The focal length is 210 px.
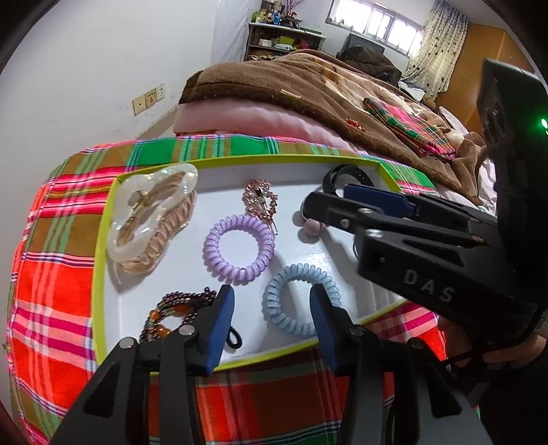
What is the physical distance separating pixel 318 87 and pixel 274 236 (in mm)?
482

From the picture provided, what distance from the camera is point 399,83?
1.527m

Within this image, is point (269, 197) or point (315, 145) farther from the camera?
point (315, 145)

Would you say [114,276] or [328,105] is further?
[328,105]

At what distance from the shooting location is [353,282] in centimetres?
16.1

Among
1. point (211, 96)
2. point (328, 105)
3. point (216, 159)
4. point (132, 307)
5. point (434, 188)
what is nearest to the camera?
point (132, 307)

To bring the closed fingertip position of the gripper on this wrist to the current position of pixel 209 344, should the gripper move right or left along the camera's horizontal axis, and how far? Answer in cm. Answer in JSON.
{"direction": "left", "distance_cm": 2.4}

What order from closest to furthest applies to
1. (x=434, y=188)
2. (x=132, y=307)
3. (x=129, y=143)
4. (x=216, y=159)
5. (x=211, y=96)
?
1. (x=132, y=307)
2. (x=216, y=159)
3. (x=129, y=143)
4. (x=434, y=188)
5. (x=211, y=96)

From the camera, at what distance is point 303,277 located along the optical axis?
0.154 m

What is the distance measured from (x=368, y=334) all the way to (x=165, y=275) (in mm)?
133

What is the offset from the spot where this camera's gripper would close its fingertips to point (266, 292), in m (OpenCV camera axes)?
(-0.003, 0.005, 0.014)

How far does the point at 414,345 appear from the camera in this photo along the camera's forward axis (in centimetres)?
6.2

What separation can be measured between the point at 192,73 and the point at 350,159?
1423 mm

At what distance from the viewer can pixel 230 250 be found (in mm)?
159

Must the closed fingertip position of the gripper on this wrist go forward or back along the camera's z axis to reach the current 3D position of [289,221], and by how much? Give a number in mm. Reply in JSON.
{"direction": "forward", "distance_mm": 52}

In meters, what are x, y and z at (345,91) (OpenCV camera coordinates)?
(0.250, -0.486, 0.556)

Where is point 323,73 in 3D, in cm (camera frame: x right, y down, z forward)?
(18.2, -55.9, 55.4)

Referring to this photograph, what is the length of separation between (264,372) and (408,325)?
13.4 cm

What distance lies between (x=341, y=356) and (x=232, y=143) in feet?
0.748

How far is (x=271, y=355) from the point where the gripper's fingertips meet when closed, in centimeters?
4.4

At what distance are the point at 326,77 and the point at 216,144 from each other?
613 mm

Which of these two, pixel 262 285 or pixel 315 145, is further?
pixel 315 145

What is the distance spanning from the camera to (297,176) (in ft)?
0.674

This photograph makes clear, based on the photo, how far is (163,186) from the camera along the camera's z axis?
14.0 centimetres

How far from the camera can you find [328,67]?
71.1cm

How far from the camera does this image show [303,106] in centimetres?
33.2

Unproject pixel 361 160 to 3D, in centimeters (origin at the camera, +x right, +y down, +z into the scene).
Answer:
(10.2, -8.4, 21.1)
